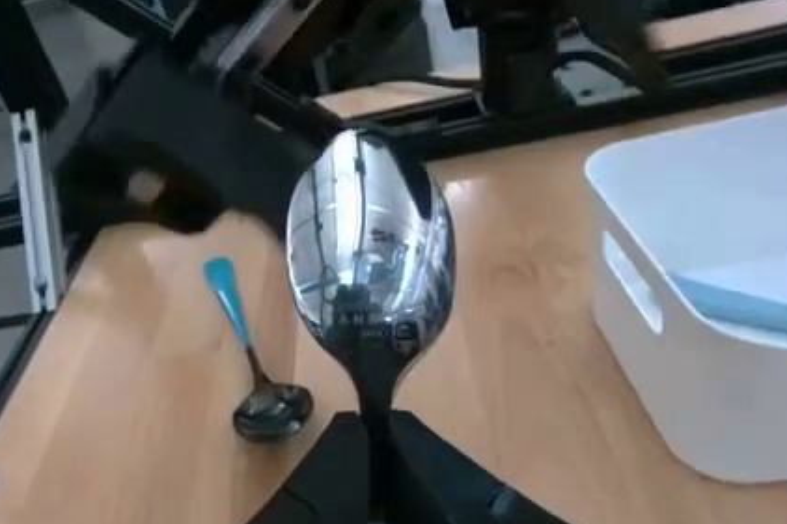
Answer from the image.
Question: Set the gripper width for the shiny silver bowl: how wide is it?
[1] 0.055 m
[2] 0.108 m
[3] 0.028 m
Answer: [3]

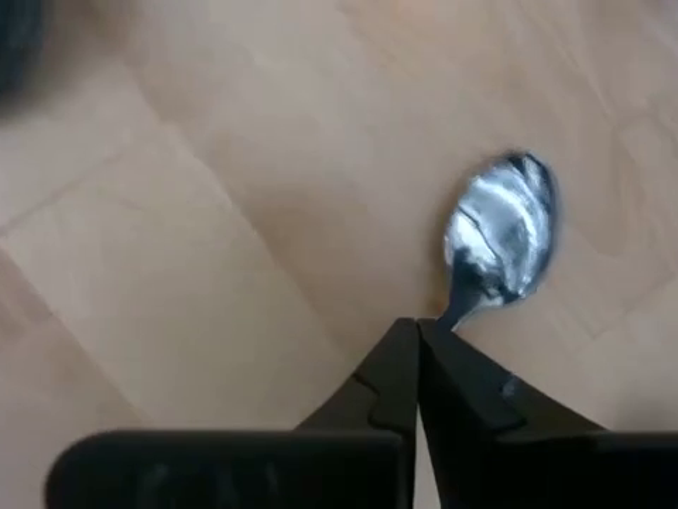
Question: Set the gripper width for the silver spoon: how wide is it?
Answer: 0.025 m.

